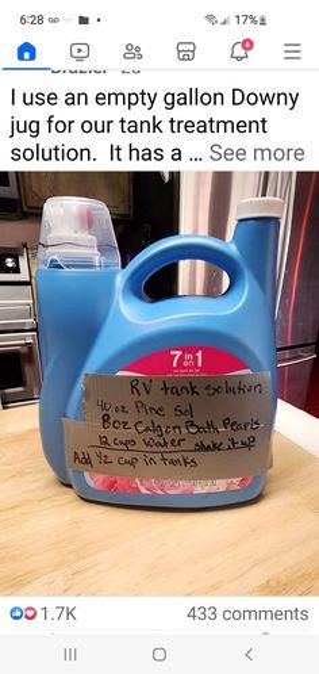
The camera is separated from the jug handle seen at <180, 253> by 409 mm.
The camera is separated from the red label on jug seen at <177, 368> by 400 mm.
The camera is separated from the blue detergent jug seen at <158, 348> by 392 mm.
